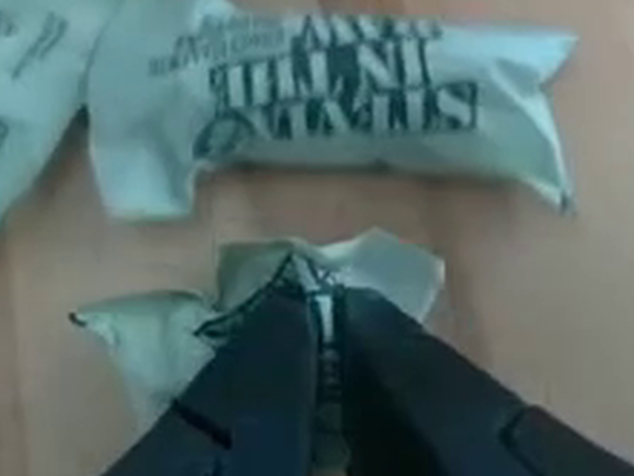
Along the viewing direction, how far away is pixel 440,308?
About 11.2 cm from the camera.
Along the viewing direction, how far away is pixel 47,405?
About 11.0 cm from the camera.
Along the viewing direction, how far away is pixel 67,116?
About 11.0 cm from the camera.
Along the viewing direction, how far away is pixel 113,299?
About 10.8 cm from the camera.
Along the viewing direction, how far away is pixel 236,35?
About 10.8 cm from the camera.
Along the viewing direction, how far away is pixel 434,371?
About 8.6 cm from the camera.
